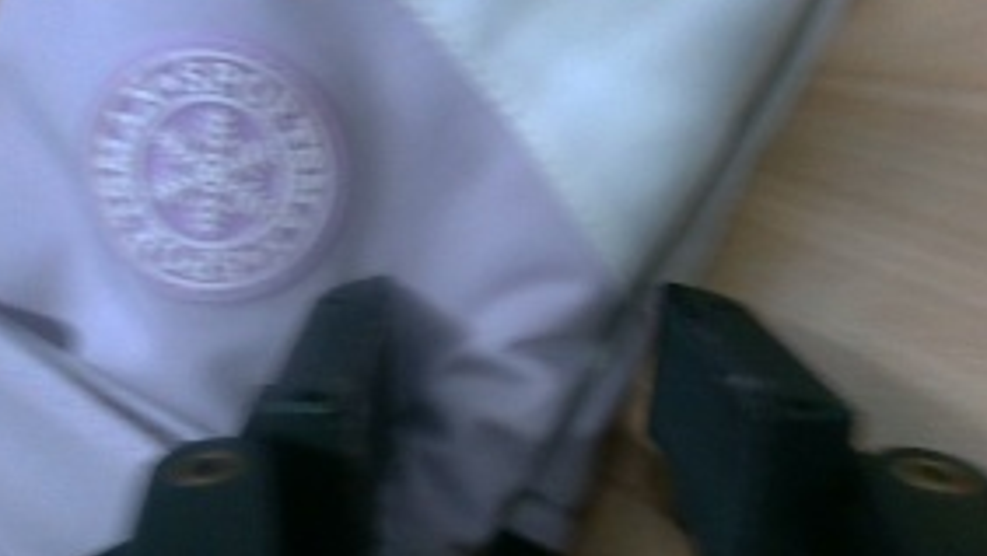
the round emblem width: 3 centimeters
sensor-to-round emblem distance: 10 centimeters
